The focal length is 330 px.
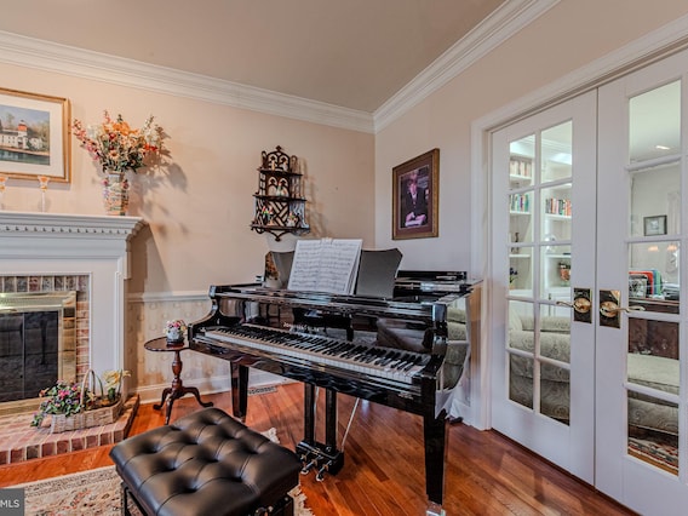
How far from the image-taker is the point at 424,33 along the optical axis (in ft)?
7.60

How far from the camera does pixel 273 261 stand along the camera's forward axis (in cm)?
247

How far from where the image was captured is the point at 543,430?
2.03m

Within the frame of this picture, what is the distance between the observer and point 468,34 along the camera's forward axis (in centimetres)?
232

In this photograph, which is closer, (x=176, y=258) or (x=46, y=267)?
(x=46, y=267)

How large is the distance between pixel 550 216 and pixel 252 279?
95.6 inches

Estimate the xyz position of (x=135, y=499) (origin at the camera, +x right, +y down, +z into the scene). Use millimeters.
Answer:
(-743, 855, 1116)

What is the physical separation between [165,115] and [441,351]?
2.93 meters

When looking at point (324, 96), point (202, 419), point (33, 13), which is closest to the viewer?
point (202, 419)

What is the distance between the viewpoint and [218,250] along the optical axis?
3.00m

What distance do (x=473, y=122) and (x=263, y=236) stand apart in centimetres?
205

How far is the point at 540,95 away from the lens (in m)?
1.97

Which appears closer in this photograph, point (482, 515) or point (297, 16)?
point (482, 515)

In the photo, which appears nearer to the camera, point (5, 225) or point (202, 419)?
point (202, 419)

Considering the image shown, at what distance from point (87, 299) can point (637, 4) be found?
3715mm

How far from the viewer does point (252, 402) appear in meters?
2.73

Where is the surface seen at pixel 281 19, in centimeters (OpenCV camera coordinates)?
(-43, -159, 216)

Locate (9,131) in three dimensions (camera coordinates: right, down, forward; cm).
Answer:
(-250, -94, 230)

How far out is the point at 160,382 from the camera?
2.78 metres

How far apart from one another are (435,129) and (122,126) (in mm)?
2525

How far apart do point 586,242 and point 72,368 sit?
3.49m

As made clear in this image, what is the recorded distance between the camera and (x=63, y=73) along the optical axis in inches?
96.4

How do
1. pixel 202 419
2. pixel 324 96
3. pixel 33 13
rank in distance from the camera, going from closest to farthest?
pixel 202 419 → pixel 33 13 → pixel 324 96
